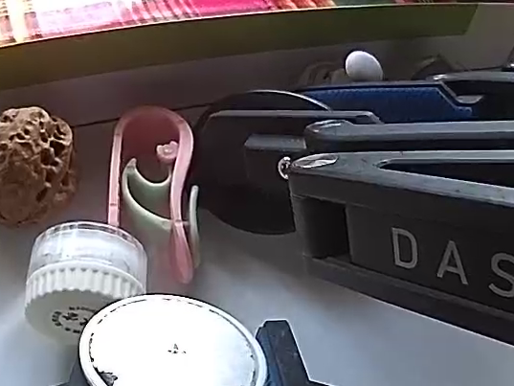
If someone blew on the pink clip from the side facing the middle of the photo, which way would it drift in the image, right or left? left
To retreat from the pink clip, should a gripper at the image's centre head right or left in the picture? right
